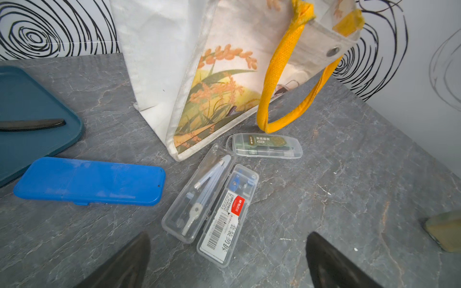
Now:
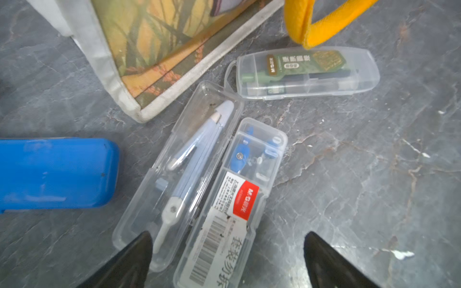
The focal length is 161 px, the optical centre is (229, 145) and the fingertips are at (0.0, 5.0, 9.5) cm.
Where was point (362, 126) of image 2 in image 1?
[297, 176]
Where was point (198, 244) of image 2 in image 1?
[212, 227]
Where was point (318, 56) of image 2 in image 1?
[273, 138]
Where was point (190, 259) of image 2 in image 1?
[207, 235]
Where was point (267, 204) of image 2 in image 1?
[249, 212]
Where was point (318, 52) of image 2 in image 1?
[273, 137]
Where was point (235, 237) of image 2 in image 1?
[232, 224]
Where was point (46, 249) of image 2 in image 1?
[109, 232]
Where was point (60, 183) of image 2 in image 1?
[132, 188]
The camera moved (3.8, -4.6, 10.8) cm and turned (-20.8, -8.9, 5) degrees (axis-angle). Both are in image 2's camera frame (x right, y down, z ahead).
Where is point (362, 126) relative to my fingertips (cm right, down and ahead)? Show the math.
Match in image 1: (297, 176)
Lens distortion: small
With the camera's turn undone = (297, 176) rotated by (20.8, 8.9, -5) degrees = (329, 109)
Shift in x = 329 - 362 = -33 px
Pixels from centre = 329 - 229 = 100 px
Depth = (focal length * move right - pixels from centre * move ahead) / shift = (161 * 3.8 - 100 * 10.8) / (-33) = (611.8 - 1080) / (-33) = -468.2 / (-33) = 14.2 cm
Right of the camera = (x - centre x) * depth / focal length = (362 - 229) * 14.2 / 161 = 11.7 cm
Down from the camera = (y - centre y) * depth / focal length = (126 - 145) * 14.2 / 161 = -1.7 cm
From the fingertips = (right, down, depth) - fingertips = (11.7, -1.7, 14.2) - (0.0, 5.0, 9.5) = (11.7, -6.7, 4.7) cm
Would closing now pinch that exact spot? no
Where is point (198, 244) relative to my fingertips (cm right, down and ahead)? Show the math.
Match in image 1: (212, 227)
Lens distortion: small
With the camera's turn undone = (212, 227) rotated by (20.8, 8.9, -5) degrees = (242, 162)
Shift in y = 162 - 244 = -82 px
Pixels from centre = 162 - 145 = 17 px
Depth = (focal length * move down - pixels from centre * move ahead) / shift = (161 * (-4.6) - 17 * 10.8) / (-82) = (-740.6 - 183.6) / (-82) = -924.2 / (-82) = 11.3 cm
Right of the camera ~ -2.1 cm
Down from the camera ~ 6.5 cm
From the fingertips = (right, down, depth) - fingertips = (-2.1, 6.5, 11.3) - (0.0, 5.0, 9.5) = (-2.1, 1.5, 1.8) cm
Would closing now pinch that exact spot? no
